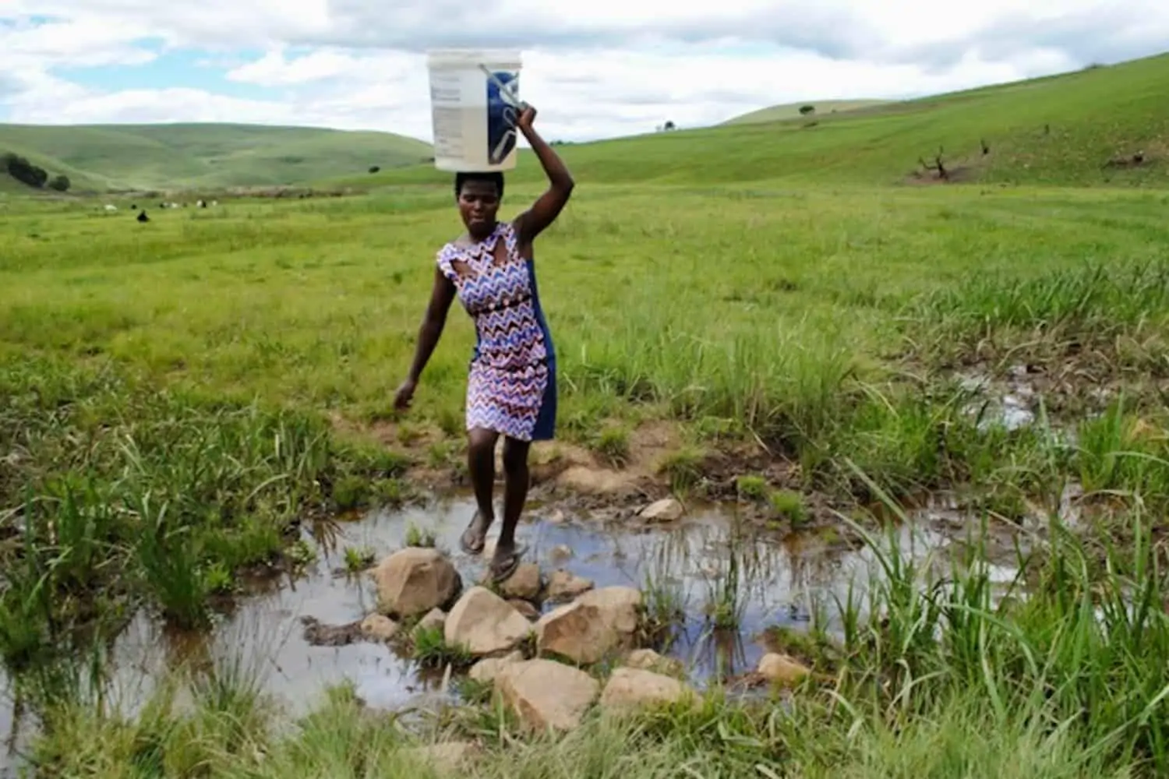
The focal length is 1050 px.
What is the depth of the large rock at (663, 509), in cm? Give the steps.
Edges: (638, 516), (682, 506)
Real span ~ 24.9 cm
Span in pixels = sqrt((682 - 638)**2 + (516 - 506)**2) = 45 px
Depth = focal length * real span / span in pixels = 1050 * 24.9 / 45 = 581.0 cm
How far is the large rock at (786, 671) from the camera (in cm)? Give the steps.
Edges: (758, 660), (808, 675)
Real span ~ 19.2 cm
Span in pixels = sqrt((808 - 758)**2 + (675 - 660)**2) = 52 px
Depth = focal length * real span / span in pixels = 1050 * 19.2 / 52 = 387.7 cm
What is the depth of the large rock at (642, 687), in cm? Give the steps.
Edges: (600, 694), (697, 694)
Real span ~ 32.7 cm
Span in pixels = 697 - 600 = 97 px
Depth = focal length * real span / span in pixels = 1050 * 32.7 / 97 = 354.0 cm
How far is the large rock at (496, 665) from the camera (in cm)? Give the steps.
Edges: (473, 680), (518, 649)
Real span ~ 20.3 cm
Span in pixels = sqrt((518 - 473)**2 + (680 - 649)**2) = 55 px
Depth = focal length * real span / span in pixels = 1050 * 20.3 / 55 = 387.5 cm
